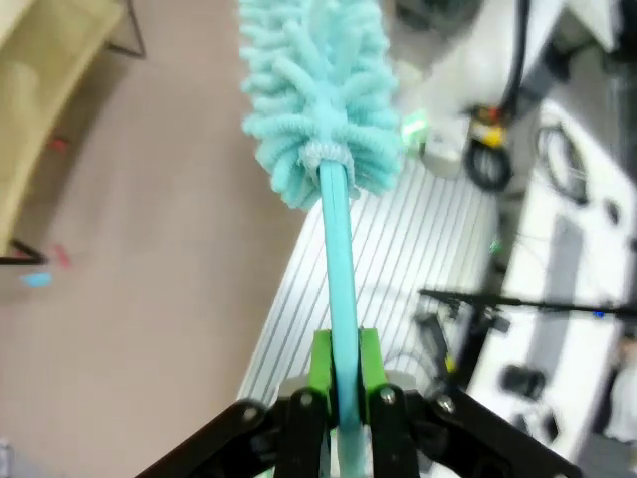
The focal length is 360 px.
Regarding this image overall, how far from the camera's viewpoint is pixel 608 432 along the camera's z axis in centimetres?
91.6

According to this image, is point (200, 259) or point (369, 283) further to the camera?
point (369, 283)

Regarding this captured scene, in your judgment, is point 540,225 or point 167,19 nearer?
point 167,19

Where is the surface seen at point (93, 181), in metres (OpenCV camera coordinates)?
(-0.380, -0.099, 0.532)

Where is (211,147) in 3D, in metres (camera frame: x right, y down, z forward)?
(-0.182, -0.157, 0.590)

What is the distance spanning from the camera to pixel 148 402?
0.54 meters

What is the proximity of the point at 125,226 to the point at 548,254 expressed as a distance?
953 millimetres

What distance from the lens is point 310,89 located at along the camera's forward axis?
131 mm

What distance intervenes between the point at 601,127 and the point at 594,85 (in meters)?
0.56

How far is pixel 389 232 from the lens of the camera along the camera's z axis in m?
0.82

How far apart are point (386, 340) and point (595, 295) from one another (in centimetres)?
69.0

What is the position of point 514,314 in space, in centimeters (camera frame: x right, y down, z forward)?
(47.4, 18.2, 78.1)

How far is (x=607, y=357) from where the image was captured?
898 mm

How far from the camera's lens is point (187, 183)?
0.58 m

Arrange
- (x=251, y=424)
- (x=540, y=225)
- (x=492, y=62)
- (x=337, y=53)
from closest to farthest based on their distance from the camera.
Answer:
(x=251, y=424) < (x=337, y=53) < (x=492, y=62) < (x=540, y=225)

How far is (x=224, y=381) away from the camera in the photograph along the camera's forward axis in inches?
22.72

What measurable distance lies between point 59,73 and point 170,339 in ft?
1.48

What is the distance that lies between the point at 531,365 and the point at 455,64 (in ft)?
2.38

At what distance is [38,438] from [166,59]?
2.475 ft

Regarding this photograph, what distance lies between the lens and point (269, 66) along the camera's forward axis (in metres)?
0.14

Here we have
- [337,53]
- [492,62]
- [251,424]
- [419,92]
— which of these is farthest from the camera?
[419,92]

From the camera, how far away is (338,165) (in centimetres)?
13.2
